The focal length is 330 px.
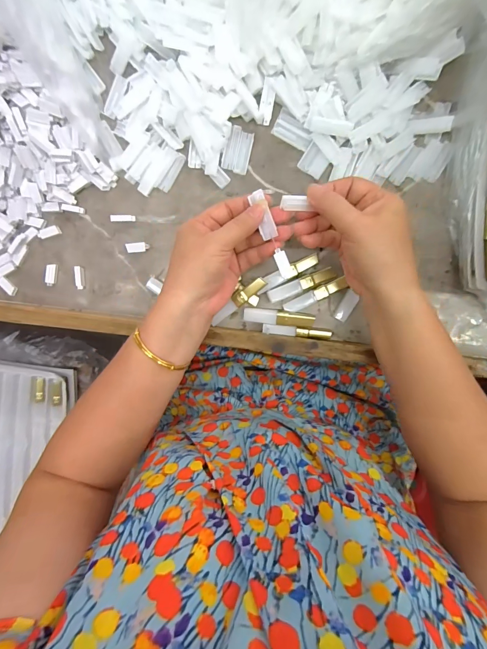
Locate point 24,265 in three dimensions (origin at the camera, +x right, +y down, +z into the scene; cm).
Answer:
(-25.4, -6.8, 37.7)

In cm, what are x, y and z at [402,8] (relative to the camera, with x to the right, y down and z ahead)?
(13.4, -26.8, 28.9)

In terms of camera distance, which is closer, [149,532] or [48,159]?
[149,532]

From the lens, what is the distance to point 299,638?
0.523 feet

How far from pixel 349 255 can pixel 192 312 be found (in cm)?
13.8

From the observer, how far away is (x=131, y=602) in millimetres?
172

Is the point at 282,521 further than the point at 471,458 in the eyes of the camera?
No

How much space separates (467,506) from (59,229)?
1.582 ft

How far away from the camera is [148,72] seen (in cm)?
33.9

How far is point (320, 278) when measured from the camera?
14.27 inches

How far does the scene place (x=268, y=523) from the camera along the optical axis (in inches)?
8.45

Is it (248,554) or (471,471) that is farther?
(471,471)

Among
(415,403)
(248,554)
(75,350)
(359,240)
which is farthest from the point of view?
(75,350)

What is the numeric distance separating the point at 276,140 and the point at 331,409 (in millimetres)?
312

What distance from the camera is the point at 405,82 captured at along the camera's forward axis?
0.328 meters

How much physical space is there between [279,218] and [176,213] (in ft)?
0.424

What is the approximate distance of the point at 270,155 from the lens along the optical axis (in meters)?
0.359

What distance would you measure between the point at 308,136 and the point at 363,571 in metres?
0.370

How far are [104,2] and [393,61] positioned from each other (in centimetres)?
28.7

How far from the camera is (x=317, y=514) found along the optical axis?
22.8cm

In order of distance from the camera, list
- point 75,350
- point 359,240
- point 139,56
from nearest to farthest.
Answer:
point 359,240, point 139,56, point 75,350

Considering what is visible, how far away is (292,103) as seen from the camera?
339 millimetres

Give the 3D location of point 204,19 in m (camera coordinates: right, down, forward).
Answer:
(-0.038, -0.288, 0.315)
